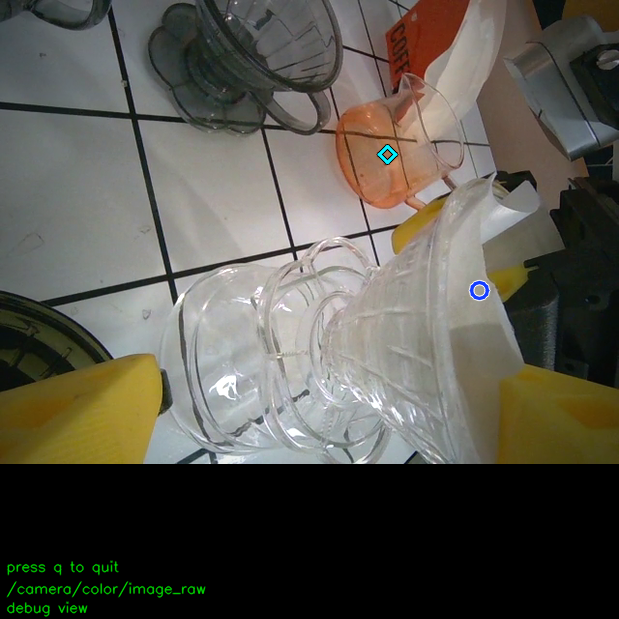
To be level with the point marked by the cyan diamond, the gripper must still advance 33.0 cm.
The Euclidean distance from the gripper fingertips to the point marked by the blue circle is 4.4 cm.
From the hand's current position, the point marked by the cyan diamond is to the right.
